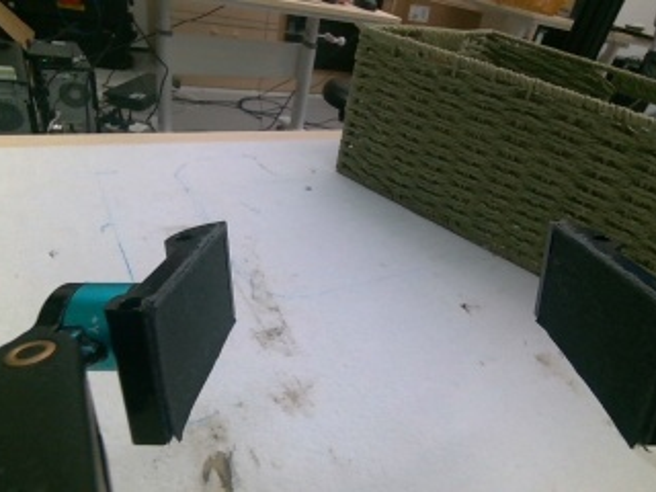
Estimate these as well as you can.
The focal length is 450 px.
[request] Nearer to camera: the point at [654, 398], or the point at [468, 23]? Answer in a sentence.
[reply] That's the point at [654, 398].
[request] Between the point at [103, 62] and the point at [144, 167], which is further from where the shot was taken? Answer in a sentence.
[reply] The point at [103, 62] is the more distant one.
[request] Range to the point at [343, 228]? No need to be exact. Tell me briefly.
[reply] Roughly 0.32 meters.
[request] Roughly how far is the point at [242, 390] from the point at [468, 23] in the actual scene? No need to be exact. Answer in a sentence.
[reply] It's about 2.76 meters.
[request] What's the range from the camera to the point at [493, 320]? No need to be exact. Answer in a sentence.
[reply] That's 0.26 meters.
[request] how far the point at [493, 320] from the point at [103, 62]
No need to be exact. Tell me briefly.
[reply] Approximately 2.70 meters.
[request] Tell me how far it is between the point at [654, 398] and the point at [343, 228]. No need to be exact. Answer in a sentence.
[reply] The distance is about 0.25 meters.
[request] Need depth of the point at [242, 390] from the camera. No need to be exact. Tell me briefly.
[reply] Approximately 0.19 meters.
